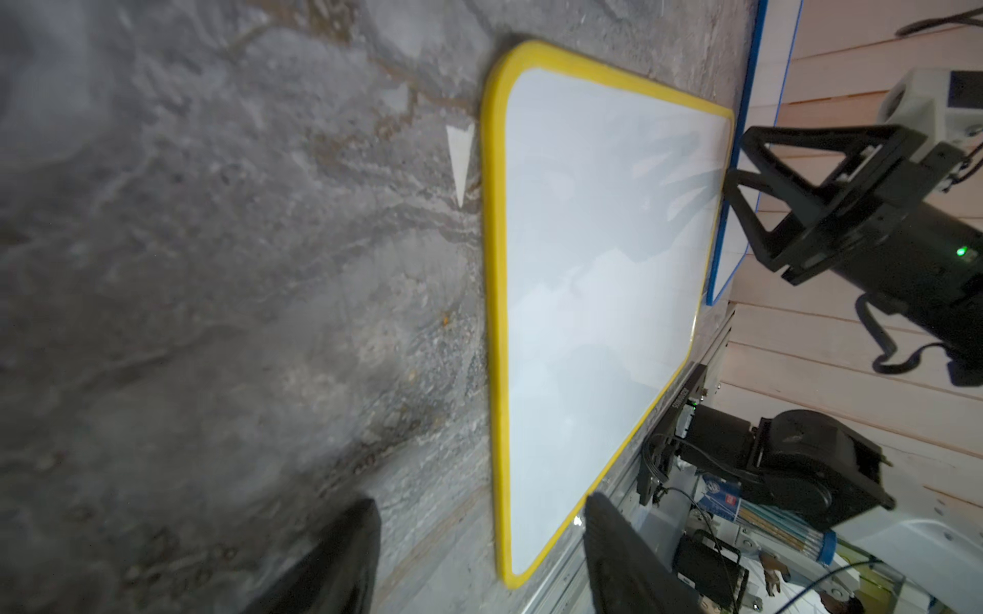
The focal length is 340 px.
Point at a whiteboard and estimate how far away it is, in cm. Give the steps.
Location: (609, 152)
Edge pixels: (520, 584), (617, 70)
Size in the image = sqrt((617 - 520)^2 + (584 - 70)^2) = 523 px
Physical size: about 22.8 cm
Depth = focal length * physical size / size in the image = 340 * 22.8 / 523 = 14.8 cm
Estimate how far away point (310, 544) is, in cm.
8.4
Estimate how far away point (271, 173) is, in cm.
6.2
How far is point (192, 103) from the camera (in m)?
0.053
